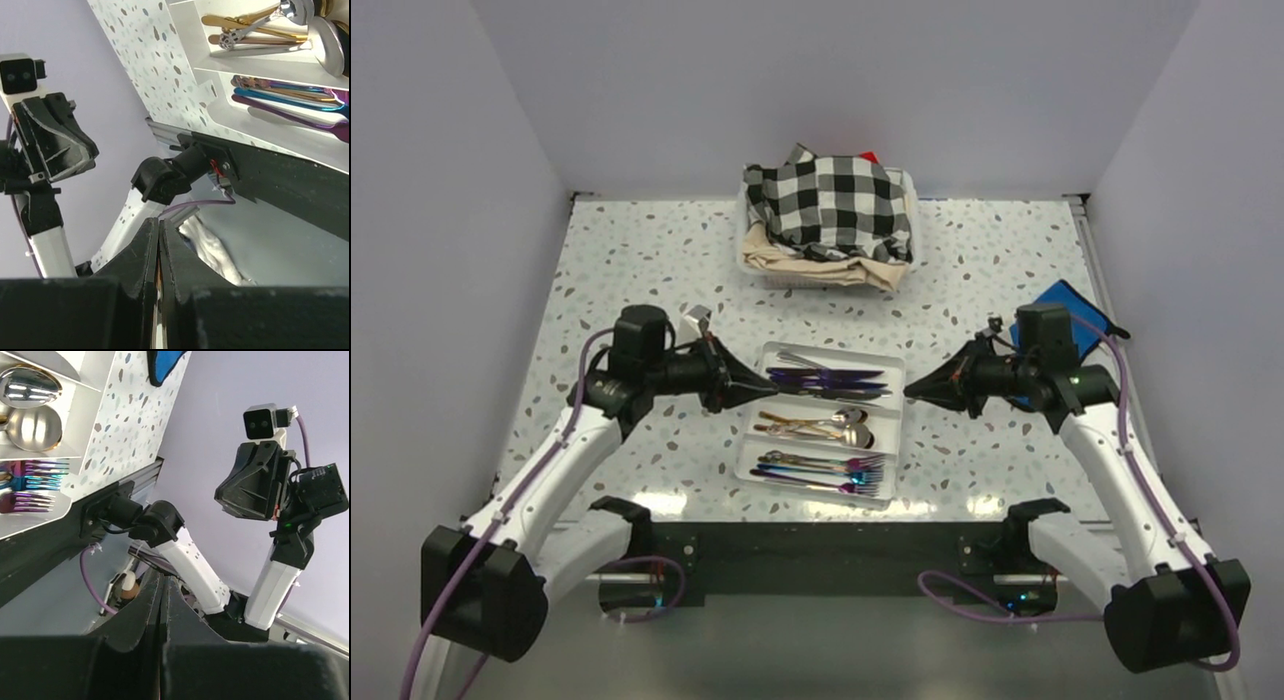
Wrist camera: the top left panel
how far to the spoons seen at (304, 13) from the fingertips It measures 18.5 centimeters.
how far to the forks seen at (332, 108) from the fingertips It measures 21.5 centimeters.
